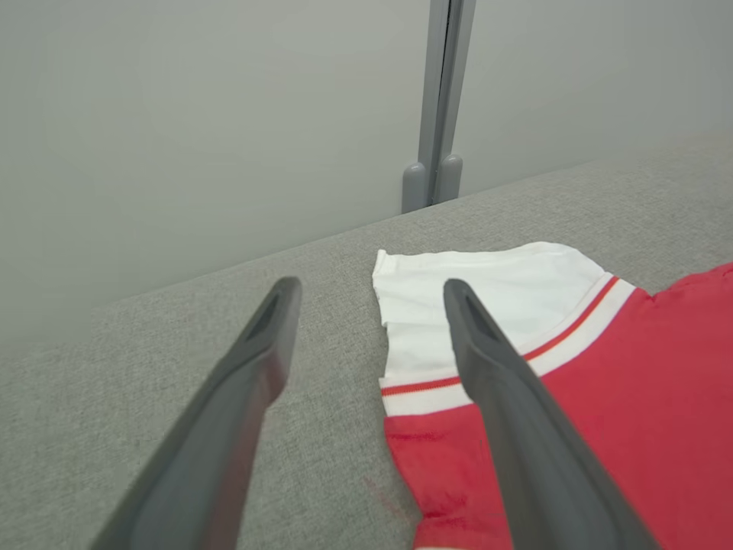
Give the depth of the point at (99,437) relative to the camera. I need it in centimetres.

19.2 cm

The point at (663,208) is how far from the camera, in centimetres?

29.5 cm

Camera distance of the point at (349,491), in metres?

0.165 m

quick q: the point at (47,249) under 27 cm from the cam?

nope

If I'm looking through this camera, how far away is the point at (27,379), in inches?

8.8 in

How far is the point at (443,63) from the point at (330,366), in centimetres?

45.5 cm

